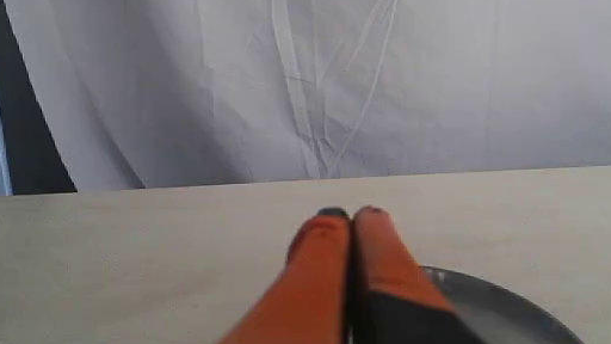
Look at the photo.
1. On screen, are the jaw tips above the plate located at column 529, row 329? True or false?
True
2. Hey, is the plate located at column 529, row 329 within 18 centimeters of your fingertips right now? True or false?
False
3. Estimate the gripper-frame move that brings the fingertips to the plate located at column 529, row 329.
12.3 centimeters right, 22.3 centimeters down and 22.3 centimeters forward
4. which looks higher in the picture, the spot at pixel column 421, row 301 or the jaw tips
The jaw tips
